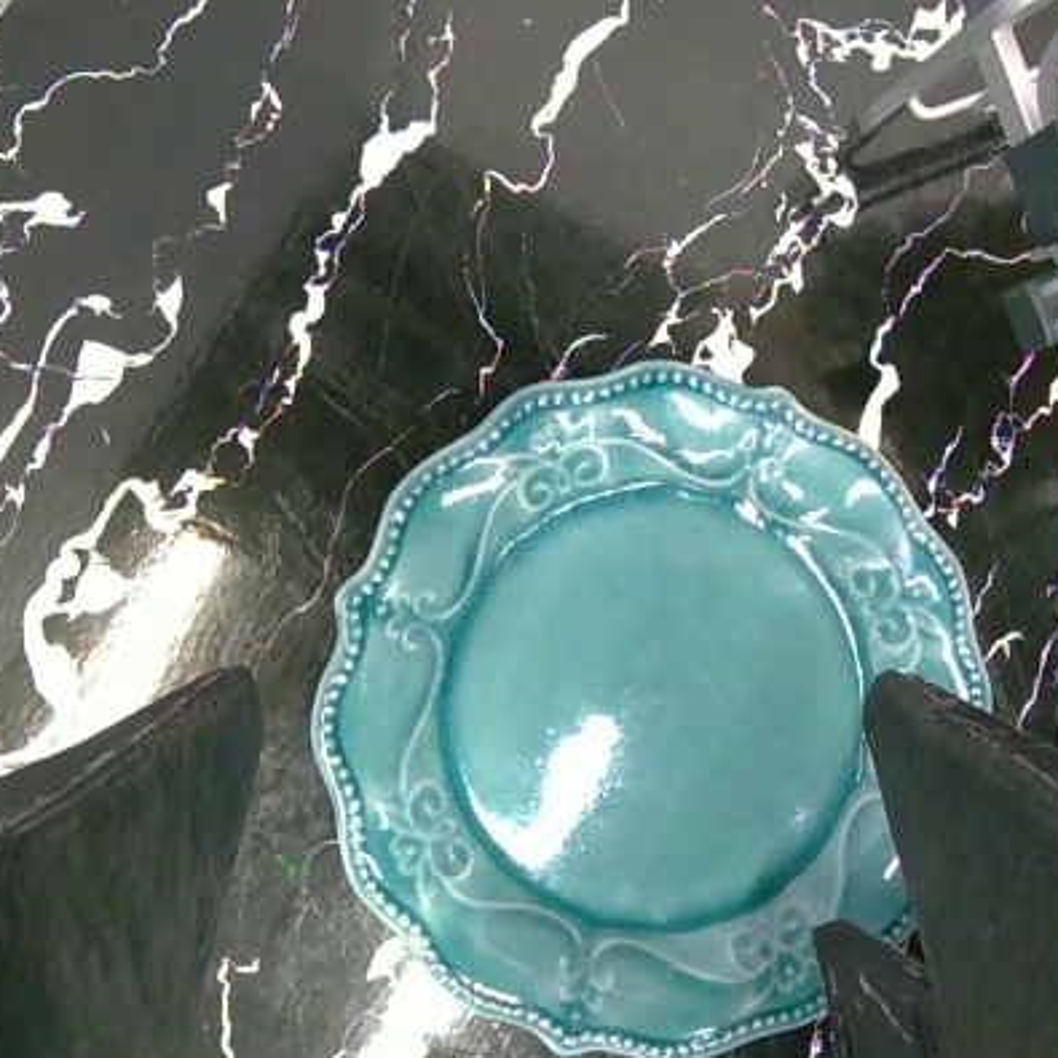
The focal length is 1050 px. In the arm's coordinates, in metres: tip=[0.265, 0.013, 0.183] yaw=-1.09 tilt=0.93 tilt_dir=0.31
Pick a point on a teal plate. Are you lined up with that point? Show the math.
Teal plate: at (625, 609)
Where the gripper would land, going straight down: (456, 654)
Offset right in the image: about 0.053 m
Offset up in the image: about 0.014 m
Image right, in the arm's axes = (cos(yaw), sin(yaw)) = (cos(-1.09), sin(-1.09)) = (0.462, -0.887)
Image up, in the arm's axes = (-sin(yaw), cos(yaw)) = (0.887, 0.462)
Move = offset right * image right + offset up * image up = 0.053 * (0.462, -0.887) + 0.014 * (0.887, 0.462) = (0.037, -0.041) m
Goal = tip + move = (0.265, 0.013) + (0.037, -0.041) = (0.302, -0.028) m
Distance to move = sqrt(0.037^2 + (-0.041)^2) = 0.055 m
Lined up (within 0.02 m)? 0.055 >= 0.02, so no
